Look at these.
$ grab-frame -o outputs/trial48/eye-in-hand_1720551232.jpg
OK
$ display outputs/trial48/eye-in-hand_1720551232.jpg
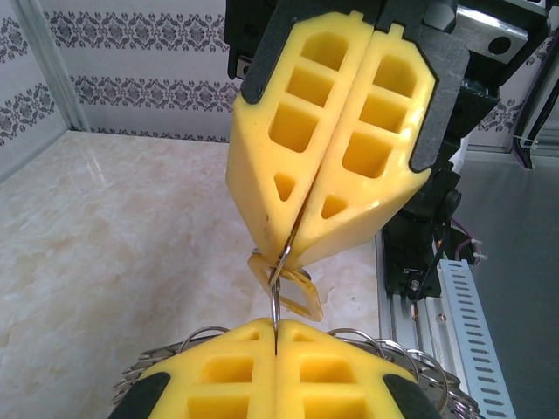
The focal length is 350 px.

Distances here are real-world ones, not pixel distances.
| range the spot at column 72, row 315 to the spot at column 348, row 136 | 474 millimetres |
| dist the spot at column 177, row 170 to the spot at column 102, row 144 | 222 millimetres |
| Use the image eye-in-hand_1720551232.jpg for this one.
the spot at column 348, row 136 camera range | 83 millimetres |
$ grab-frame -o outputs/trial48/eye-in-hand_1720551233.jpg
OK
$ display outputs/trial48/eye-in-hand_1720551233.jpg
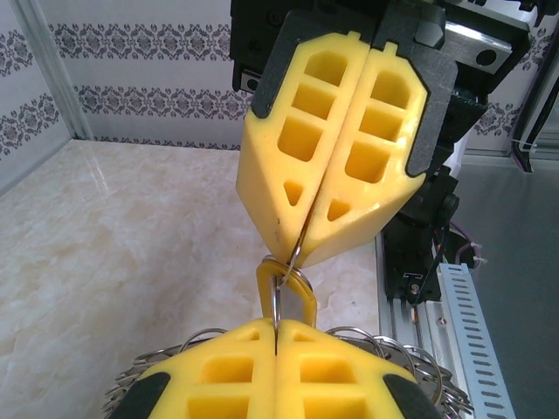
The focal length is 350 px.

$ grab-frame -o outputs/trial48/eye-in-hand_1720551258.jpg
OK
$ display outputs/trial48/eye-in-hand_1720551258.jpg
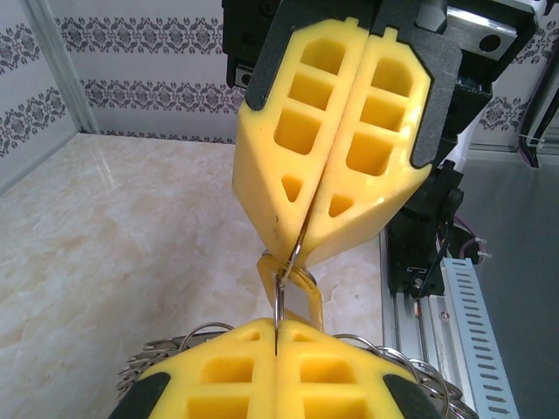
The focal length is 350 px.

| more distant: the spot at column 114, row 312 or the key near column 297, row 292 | the spot at column 114, row 312 |
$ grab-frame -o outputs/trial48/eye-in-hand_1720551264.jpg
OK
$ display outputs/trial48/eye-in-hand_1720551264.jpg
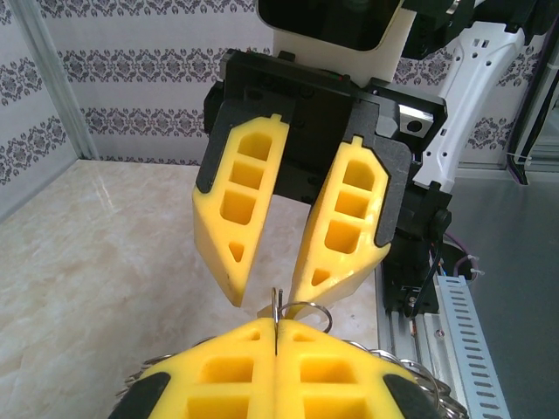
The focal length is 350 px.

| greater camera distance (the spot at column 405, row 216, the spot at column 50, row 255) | the spot at column 50, row 255 |
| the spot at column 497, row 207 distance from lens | 623 millimetres |
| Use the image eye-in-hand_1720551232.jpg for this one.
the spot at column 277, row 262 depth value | 84 millimetres |
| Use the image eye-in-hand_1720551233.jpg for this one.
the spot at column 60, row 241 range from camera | 557 millimetres |
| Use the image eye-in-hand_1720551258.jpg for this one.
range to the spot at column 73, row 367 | 395 millimetres |
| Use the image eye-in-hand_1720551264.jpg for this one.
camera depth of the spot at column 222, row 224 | 113 millimetres |
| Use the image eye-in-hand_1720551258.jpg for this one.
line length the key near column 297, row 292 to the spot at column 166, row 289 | 413 millimetres |
